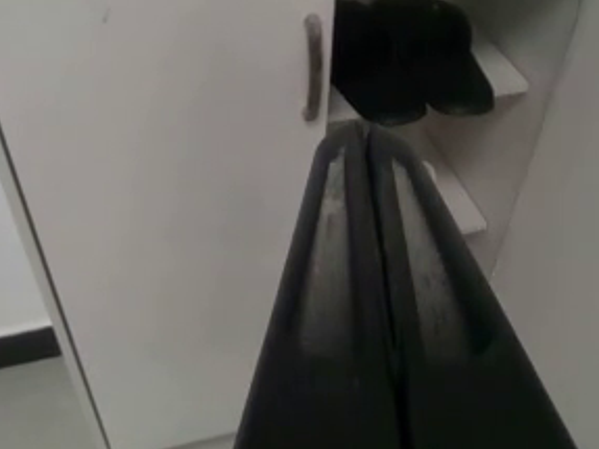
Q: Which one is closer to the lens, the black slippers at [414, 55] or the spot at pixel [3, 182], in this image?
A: I'd say the spot at pixel [3, 182].
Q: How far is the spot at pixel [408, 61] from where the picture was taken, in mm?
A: Its depth is about 629 mm.
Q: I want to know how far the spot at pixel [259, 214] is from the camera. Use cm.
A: I'd estimate 55.4 cm.
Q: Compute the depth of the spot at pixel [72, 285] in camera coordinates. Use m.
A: 0.544 m.
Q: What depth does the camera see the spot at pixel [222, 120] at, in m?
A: That's 0.475 m.
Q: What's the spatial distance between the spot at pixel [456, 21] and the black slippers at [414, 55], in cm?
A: approx 5.9 cm
